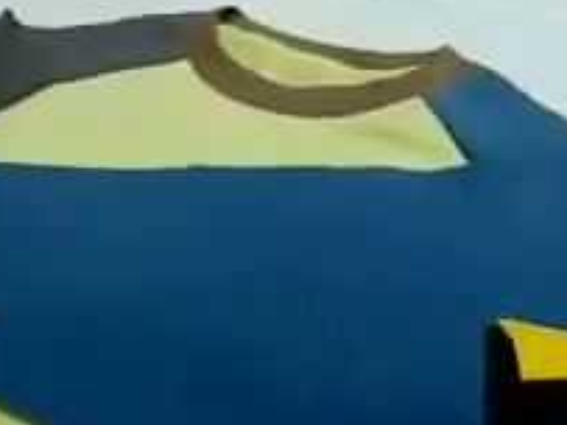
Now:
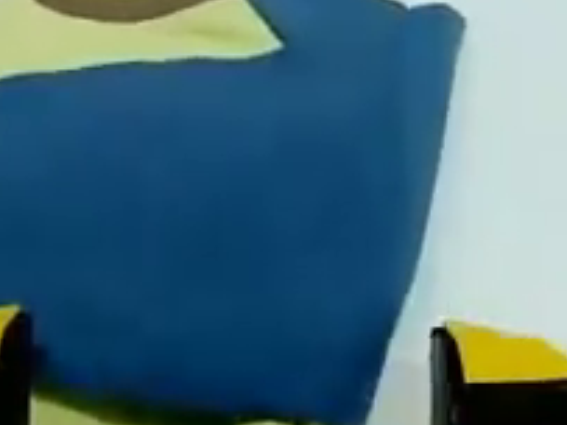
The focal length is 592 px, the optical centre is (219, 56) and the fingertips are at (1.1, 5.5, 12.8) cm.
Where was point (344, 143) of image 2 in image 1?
[533, 273]
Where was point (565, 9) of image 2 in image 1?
out of view
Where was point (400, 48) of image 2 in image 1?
out of view
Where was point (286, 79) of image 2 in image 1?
[470, 199]
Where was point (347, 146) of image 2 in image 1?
[536, 276]
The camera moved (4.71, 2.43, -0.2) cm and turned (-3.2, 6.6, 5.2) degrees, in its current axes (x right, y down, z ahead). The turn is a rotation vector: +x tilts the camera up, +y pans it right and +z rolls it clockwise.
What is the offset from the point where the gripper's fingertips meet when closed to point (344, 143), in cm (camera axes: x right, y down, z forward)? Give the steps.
In image 1: (533, 273)
Lens distortion: too large to triangulate
Depth: about 17.5 cm
Right of the camera: about 3.8 cm
Down from the camera: about 2.7 cm
From the fingertips = (right, down, depth) - fingertips = (3.8, 2.7, 17.5) - (1.1, 5.5, 12.8) = (2.7, -2.8, 4.7) cm
Between the fingers? no
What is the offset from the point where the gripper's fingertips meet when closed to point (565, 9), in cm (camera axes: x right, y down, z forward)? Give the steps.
In image 1: out of view, so can't triangulate
Depth: about 22.2 cm
Right of the camera: about 14.8 cm
Down from the camera: about -2.0 cm
From the fingertips = (right, down, depth) - fingertips = (14.8, -2.0, 22.2) - (1.1, 5.5, 12.8) = (13.7, -7.5, 9.4) cm
Between the fingers? no
